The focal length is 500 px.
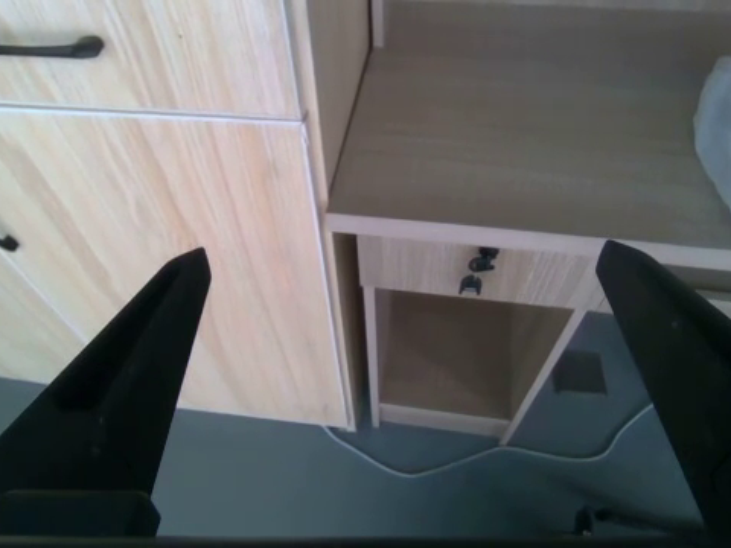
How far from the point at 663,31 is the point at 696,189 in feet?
1.17

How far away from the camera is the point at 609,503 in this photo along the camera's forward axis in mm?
1030

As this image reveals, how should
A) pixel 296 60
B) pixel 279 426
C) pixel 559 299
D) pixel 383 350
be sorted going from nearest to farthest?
1. pixel 296 60
2. pixel 559 299
3. pixel 383 350
4. pixel 279 426

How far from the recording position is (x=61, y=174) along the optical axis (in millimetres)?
519

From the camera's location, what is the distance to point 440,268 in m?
0.56

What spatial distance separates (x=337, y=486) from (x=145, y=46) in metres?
0.99

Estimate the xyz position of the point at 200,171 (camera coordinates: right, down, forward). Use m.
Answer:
(-0.160, -0.099, 0.476)

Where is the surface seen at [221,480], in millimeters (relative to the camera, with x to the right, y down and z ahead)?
(-335, 480, 1133)

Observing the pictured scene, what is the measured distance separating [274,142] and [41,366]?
0.99m

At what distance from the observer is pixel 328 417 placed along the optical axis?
105.9 centimetres

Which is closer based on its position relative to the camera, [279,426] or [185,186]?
[185,186]

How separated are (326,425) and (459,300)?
444 millimetres

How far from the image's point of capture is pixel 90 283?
725 millimetres

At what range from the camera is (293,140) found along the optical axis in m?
0.42

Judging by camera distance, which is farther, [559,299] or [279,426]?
[279,426]

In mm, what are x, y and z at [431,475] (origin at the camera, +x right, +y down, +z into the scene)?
(149, 455, 1111)

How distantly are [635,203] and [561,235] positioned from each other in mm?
98

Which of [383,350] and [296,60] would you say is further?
[383,350]

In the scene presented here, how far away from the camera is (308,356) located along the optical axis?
2.640 ft

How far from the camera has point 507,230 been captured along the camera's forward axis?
1.598ft

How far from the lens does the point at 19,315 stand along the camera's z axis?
87.6 cm

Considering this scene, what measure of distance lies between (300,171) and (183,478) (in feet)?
3.16

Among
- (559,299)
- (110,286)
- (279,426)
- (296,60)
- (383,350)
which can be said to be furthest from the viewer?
(279,426)
